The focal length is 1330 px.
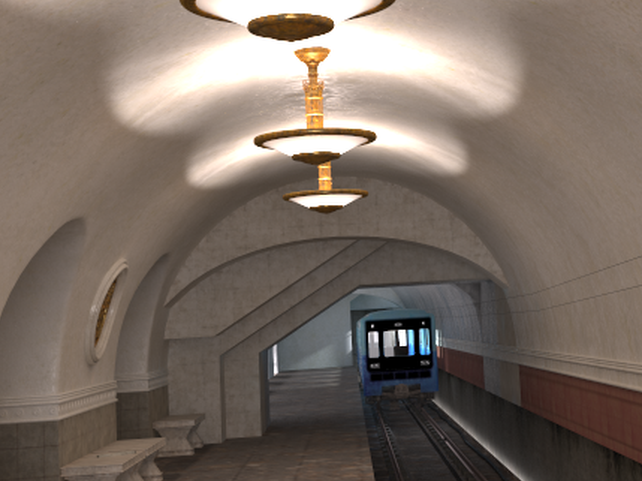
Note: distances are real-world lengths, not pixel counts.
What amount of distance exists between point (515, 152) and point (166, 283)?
27.3ft

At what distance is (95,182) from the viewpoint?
1209cm

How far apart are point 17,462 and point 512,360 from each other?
33.0 ft

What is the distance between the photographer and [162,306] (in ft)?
67.0

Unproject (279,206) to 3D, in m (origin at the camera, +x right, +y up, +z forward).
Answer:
(-0.63, 0.53, 20.56)

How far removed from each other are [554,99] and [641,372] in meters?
3.20

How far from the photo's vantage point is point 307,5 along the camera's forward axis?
19.5 ft

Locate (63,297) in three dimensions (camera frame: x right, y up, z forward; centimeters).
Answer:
(-254, -55, 1378)

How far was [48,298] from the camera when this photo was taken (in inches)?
543

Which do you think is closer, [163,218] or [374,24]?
[374,24]

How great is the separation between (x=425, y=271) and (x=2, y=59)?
1554 centimetres

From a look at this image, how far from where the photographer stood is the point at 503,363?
2335cm

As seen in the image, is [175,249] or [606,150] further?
[175,249]

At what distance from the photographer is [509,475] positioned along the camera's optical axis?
76.8 feet

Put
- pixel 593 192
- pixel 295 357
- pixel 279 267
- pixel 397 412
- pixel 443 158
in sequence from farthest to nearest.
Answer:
pixel 295 357 → pixel 397 412 → pixel 279 267 → pixel 443 158 → pixel 593 192

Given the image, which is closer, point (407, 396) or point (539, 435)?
point (539, 435)

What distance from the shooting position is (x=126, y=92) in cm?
1033

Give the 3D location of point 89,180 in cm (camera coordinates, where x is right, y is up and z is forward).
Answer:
(-199, 53, 1186)

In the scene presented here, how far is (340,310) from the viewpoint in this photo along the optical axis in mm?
58446

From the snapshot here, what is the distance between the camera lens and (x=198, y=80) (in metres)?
11.2

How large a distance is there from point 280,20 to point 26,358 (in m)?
8.68

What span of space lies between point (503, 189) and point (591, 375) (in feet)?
7.69

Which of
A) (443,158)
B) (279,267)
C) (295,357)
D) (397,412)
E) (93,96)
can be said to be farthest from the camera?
(295,357)
